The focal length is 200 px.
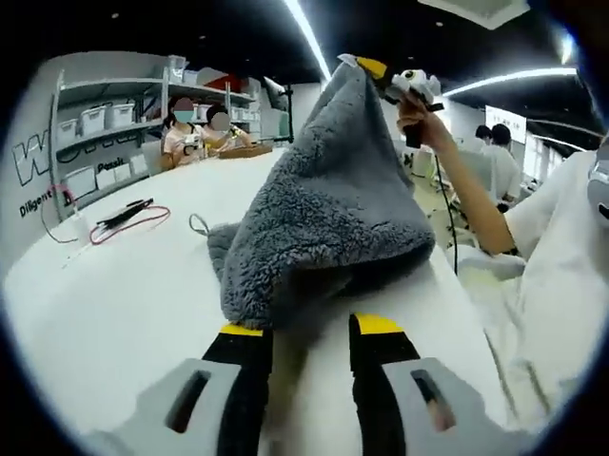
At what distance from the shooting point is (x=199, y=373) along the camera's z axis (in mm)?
50

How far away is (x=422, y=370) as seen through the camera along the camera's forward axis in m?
0.049
